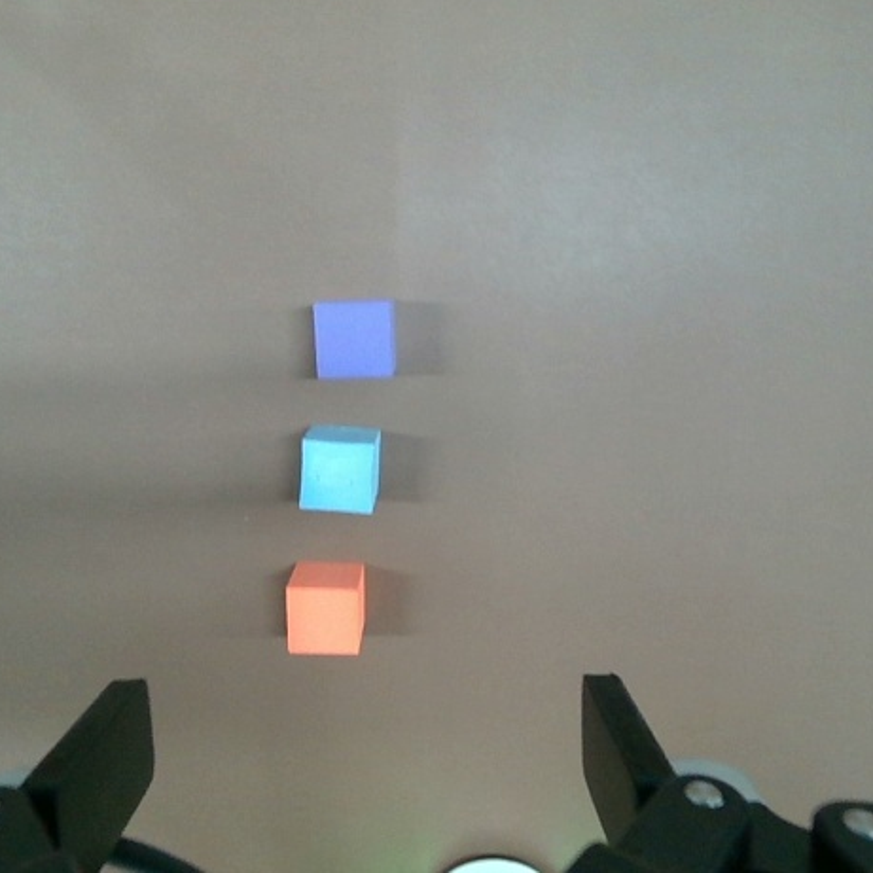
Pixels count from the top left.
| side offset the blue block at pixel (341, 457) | Left: 45 mm |
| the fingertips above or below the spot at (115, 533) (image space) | Below |
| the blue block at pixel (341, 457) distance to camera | 597 mm |
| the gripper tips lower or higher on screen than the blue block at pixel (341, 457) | Lower |
